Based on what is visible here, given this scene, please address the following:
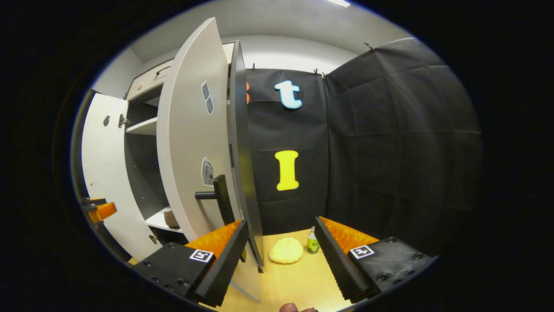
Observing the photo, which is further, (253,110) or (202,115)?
(253,110)

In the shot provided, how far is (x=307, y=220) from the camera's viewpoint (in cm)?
109.7

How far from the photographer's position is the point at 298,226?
1080 millimetres

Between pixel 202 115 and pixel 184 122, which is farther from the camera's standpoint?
pixel 202 115

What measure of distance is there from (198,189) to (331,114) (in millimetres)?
1125

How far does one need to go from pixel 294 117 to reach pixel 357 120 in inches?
18.47

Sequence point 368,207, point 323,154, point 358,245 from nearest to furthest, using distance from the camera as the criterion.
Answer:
point 358,245, point 368,207, point 323,154

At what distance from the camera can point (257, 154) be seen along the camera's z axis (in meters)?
0.973

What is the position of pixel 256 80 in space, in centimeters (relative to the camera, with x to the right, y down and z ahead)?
(-16.9, -71.4, 94.3)

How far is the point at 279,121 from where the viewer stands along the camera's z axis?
0.998m

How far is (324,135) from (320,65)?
34.07 inches

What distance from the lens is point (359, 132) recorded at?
2.562 ft

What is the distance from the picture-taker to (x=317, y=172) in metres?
1.088

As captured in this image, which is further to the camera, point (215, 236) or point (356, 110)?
point (356, 110)

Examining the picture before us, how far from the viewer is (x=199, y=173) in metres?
0.155

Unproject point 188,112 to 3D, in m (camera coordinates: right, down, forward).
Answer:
(-0.105, -0.063, 0.131)

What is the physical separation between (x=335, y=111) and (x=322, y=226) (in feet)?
3.542

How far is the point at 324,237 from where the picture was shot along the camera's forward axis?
0.324 ft

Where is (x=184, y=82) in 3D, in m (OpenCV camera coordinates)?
(-0.106, -0.099, 0.107)

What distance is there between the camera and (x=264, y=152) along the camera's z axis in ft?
3.227

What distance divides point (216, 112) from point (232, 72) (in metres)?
0.201

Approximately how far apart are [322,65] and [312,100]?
1.805ft

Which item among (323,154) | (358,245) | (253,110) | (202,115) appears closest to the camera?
(358,245)
